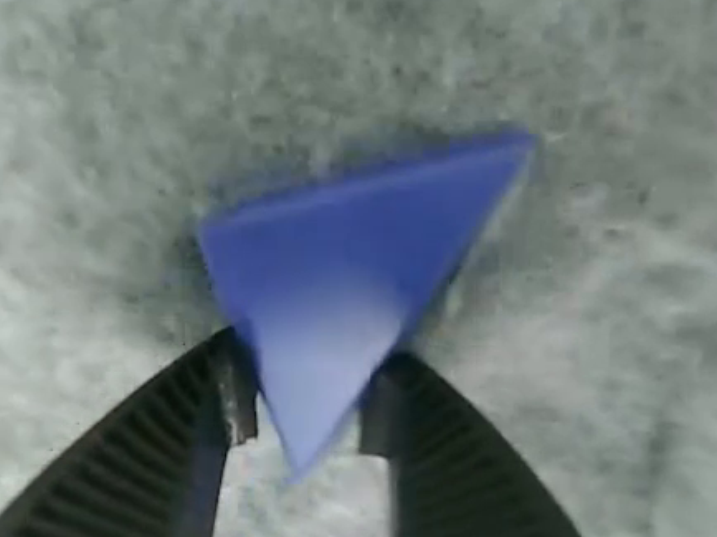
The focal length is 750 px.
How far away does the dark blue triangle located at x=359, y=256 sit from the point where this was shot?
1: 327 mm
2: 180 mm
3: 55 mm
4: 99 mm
4: 99 mm
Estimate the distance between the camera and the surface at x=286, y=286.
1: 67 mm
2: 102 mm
2: 102 mm
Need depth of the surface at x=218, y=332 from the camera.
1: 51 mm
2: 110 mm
2: 110 mm
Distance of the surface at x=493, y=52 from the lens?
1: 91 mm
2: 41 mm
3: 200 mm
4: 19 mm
1: 91 mm
